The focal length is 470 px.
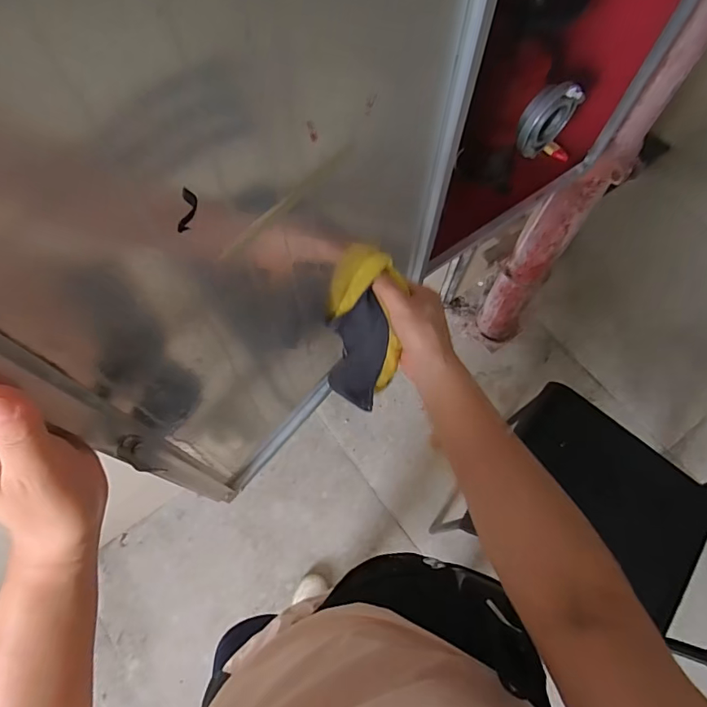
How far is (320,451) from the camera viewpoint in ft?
4.702

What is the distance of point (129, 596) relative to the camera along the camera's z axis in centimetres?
131.4

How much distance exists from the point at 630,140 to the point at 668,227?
115.4 centimetres

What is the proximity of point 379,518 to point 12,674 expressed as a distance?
1.178 metres

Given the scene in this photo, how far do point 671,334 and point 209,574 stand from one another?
165.7 cm

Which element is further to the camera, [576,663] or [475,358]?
[475,358]

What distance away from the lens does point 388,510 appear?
137.5 cm

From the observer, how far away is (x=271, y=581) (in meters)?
1.291

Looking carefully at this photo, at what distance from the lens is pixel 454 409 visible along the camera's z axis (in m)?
0.407

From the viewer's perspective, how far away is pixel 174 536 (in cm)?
133.6

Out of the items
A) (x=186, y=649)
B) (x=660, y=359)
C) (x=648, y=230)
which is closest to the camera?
(x=186, y=649)

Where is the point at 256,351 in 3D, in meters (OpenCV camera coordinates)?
(-0.322, -0.007, 1.572)

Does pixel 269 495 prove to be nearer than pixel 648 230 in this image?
Yes

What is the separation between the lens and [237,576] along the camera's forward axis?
1282 mm

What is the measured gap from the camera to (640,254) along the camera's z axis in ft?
5.617

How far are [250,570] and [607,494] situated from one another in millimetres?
920

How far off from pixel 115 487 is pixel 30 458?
1.309 meters

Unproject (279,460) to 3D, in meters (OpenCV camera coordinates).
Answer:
(-0.227, 0.331, 1.454)

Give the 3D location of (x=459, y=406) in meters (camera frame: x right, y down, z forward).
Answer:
(0.091, 0.045, 0.405)

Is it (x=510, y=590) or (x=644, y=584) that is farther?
(x=644, y=584)

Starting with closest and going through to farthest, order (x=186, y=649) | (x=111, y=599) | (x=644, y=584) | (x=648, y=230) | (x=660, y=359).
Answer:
(x=644, y=584) < (x=186, y=649) < (x=111, y=599) < (x=660, y=359) < (x=648, y=230)

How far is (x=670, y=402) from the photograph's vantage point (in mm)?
1468

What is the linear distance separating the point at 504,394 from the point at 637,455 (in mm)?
594
